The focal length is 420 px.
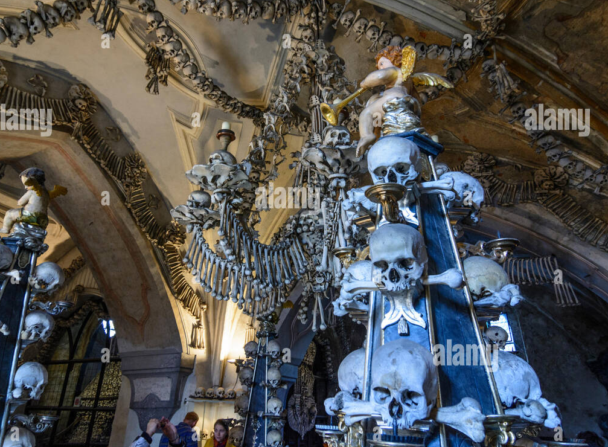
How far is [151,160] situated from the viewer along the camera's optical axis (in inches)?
205

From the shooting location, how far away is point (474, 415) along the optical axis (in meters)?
0.99

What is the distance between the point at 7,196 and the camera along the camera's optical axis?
6.40 m

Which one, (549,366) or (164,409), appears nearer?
(164,409)

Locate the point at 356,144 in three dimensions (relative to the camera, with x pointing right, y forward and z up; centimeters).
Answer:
(33, 273, 51)

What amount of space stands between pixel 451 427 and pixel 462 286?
363mm

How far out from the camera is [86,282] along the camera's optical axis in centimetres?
785

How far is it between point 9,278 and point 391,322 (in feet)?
5.87

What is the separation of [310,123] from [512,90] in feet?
5.79

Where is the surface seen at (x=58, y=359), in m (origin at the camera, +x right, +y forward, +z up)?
(-4.93, 8.32, -2.72)

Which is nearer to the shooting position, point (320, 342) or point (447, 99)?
point (447, 99)

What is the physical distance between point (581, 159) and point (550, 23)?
143cm

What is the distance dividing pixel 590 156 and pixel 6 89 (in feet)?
19.4

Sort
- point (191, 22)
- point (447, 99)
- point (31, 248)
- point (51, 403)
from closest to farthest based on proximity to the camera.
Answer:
point (31, 248)
point (191, 22)
point (447, 99)
point (51, 403)

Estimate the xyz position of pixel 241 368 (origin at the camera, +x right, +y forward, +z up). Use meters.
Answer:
(-0.59, 3.96, -1.36)

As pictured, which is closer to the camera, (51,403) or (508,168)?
(508,168)

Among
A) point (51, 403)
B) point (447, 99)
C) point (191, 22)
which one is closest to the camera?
point (191, 22)

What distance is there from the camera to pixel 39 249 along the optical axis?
210cm

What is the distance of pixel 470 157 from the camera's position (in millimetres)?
5697

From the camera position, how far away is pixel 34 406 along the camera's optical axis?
802 centimetres

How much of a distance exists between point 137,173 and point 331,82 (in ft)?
10.0

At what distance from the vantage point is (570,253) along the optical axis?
598cm

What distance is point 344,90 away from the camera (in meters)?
2.90
